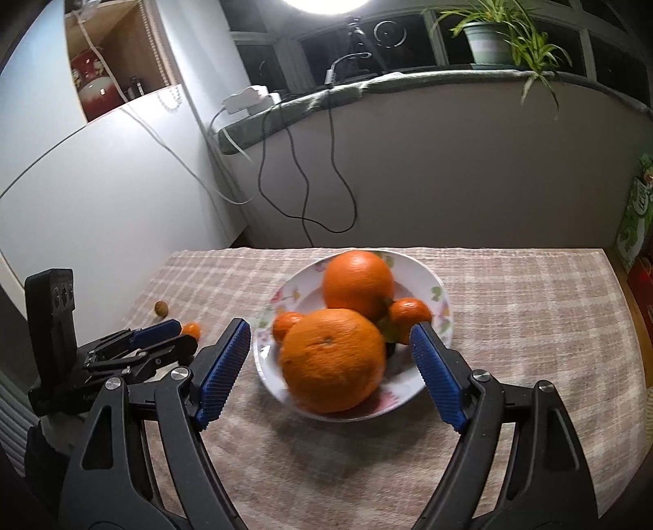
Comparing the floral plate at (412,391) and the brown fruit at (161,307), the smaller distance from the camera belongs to the floral plate.
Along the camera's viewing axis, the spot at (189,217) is twenty-three inches out.
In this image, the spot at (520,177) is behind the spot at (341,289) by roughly eight inches.
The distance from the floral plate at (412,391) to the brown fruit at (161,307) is fifteen inches.
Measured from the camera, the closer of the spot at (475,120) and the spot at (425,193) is the spot at (475,120).
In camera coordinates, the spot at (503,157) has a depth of sixteen inches.
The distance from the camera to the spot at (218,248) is twenty-seven inches.
